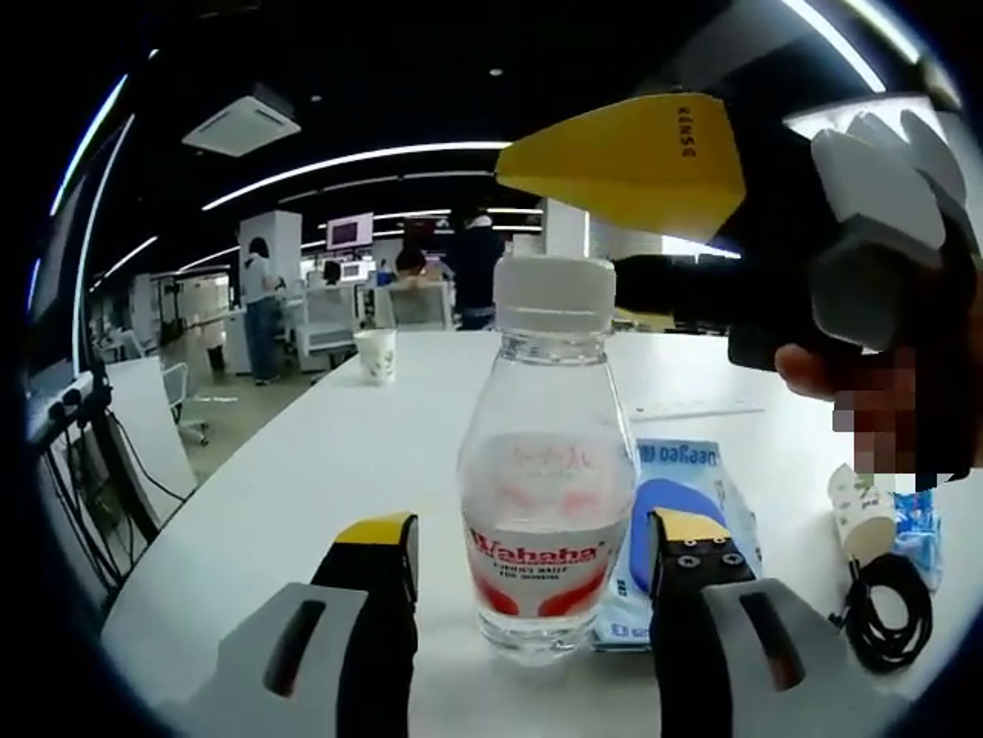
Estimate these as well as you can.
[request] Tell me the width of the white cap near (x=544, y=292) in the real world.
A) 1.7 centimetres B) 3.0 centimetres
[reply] A
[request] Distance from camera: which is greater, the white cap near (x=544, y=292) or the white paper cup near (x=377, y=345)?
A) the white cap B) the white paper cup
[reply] B
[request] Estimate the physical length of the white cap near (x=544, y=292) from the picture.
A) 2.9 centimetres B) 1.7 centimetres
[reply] A
